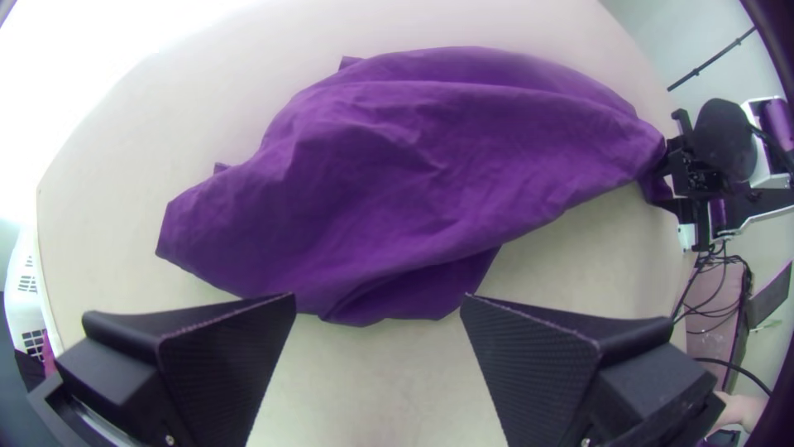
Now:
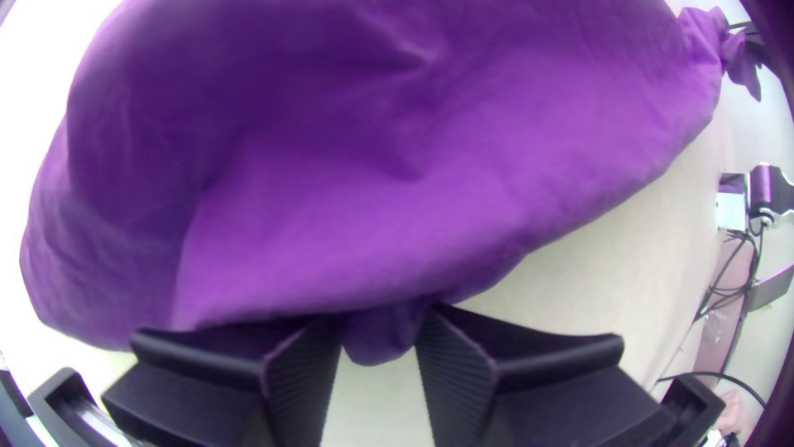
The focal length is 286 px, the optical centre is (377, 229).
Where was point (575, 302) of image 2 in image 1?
[532, 290]
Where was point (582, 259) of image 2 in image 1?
[533, 263]
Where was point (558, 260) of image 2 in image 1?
[516, 262]
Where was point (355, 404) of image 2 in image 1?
[402, 342]
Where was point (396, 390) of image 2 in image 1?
[426, 333]
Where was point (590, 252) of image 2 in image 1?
[538, 259]
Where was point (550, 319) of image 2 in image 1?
[515, 298]
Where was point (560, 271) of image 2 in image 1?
[518, 269]
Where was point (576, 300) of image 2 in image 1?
[532, 289]
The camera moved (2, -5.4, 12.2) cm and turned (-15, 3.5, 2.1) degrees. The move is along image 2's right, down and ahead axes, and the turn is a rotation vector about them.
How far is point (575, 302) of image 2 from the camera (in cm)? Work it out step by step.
Match in image 1: (532, 290)
Lens distortion: too large to triangulate
Depth by eye ≈ 13.0 cm
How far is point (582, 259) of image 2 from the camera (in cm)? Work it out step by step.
Match in image 1: (533, 263)
Lens distortion: too large to triangulate
Depth by eye ≈ 12.7 cm
